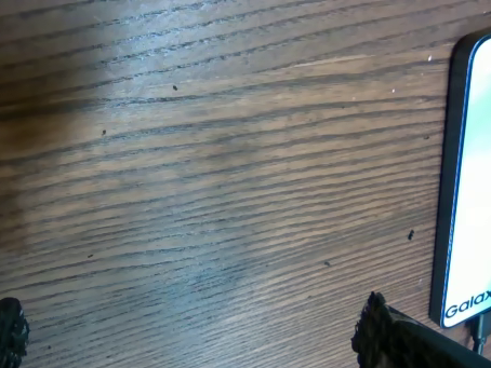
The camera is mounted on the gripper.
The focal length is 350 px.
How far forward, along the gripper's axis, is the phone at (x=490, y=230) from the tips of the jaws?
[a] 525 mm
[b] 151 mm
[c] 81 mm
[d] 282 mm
c
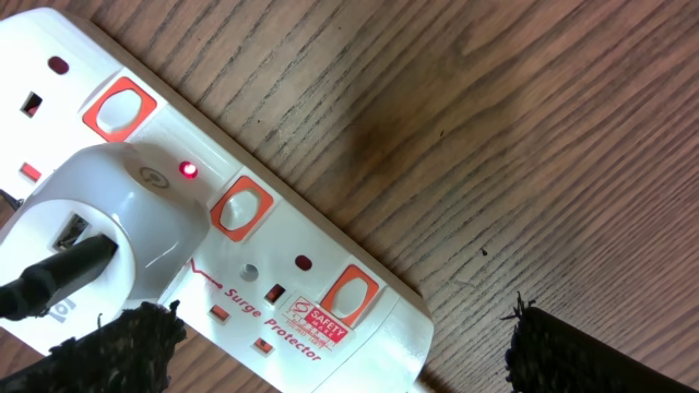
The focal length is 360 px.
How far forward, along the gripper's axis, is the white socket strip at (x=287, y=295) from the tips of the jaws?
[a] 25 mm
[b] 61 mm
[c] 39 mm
c
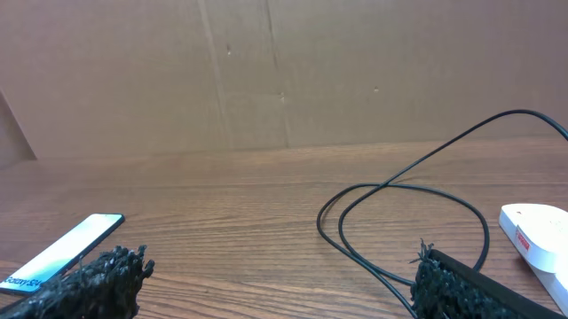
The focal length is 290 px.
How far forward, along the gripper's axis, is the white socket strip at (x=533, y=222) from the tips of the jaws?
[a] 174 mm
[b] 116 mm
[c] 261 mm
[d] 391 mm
a
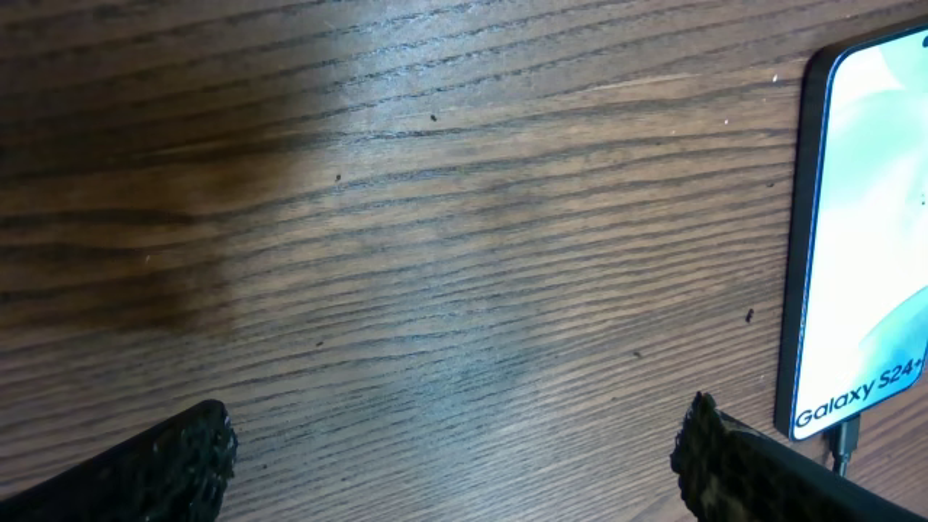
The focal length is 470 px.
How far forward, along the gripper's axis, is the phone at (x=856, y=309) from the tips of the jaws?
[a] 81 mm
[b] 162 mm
a
